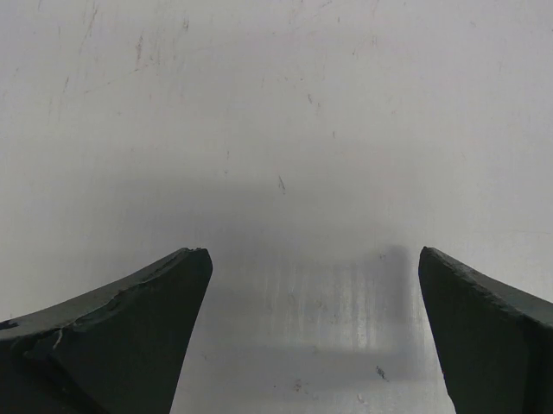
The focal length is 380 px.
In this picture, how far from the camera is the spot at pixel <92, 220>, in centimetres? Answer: 17.5 cm.
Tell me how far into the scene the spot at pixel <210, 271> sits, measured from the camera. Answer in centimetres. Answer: 16.3 cm.
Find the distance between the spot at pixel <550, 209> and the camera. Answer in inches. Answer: 6.5 in.
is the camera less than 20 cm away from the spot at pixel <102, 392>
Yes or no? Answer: Yes.
